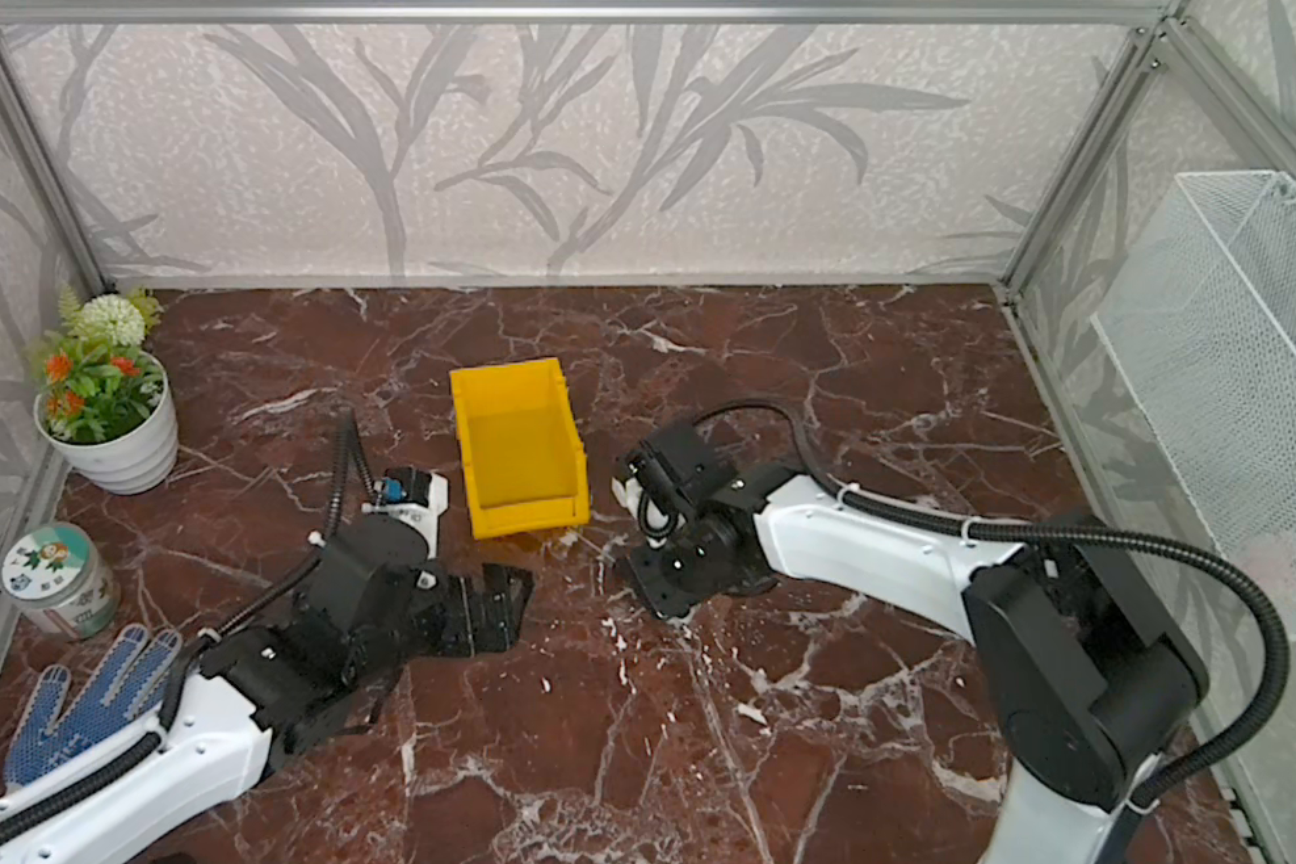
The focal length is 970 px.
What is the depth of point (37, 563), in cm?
89.2
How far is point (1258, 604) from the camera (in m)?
0.472
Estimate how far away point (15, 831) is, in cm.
45.9
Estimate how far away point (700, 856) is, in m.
0.811
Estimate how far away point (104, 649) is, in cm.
91.9
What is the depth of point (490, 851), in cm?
81.4
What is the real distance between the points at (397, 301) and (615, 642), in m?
0.518
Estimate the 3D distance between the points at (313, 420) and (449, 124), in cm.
37.3
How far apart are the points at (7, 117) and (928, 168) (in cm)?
105.0
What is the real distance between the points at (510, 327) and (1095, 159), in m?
0.696
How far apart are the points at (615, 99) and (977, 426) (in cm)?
55.6
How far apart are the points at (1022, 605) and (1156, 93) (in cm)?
79.0
